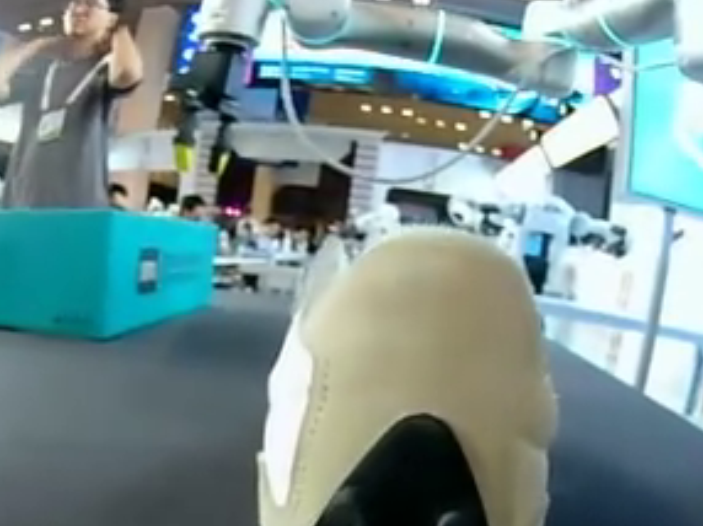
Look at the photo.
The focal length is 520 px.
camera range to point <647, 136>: 143 centimeters.
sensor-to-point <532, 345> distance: 11 centimeters.
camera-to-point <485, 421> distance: 10 centimeters.
